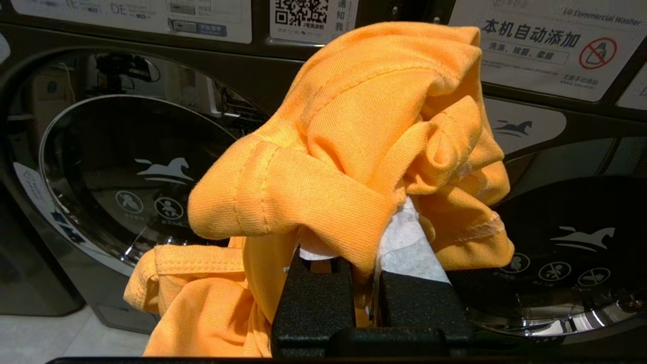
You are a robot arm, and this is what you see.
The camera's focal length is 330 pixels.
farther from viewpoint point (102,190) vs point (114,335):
Point (114,335).
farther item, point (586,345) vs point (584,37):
Point (586,345).
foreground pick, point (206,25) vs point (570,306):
Point (206,25).
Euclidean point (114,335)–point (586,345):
120.3 centimeters.
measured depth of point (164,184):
58.0 centimeters.
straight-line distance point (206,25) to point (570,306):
80.9 centimeters.
